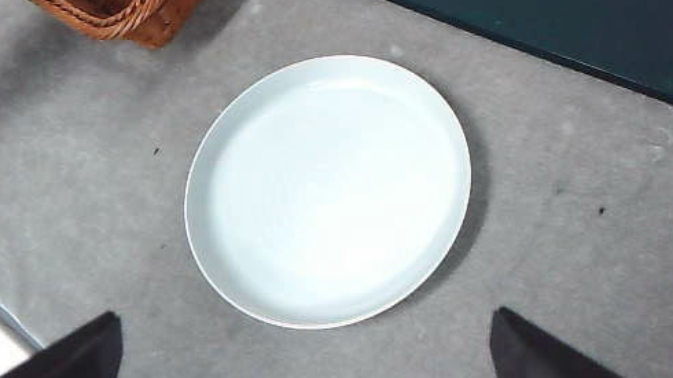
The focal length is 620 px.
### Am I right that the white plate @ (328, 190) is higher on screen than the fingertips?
Yes.

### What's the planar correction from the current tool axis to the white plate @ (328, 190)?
The in-plane displacement from the gripper axis to the white plate @ (328, 190) amounts to 0.6 inches right and 3.1 inches down.

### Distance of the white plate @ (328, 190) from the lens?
The white plate @ (328, 190) appears at a camera distance of 15.8 inches.

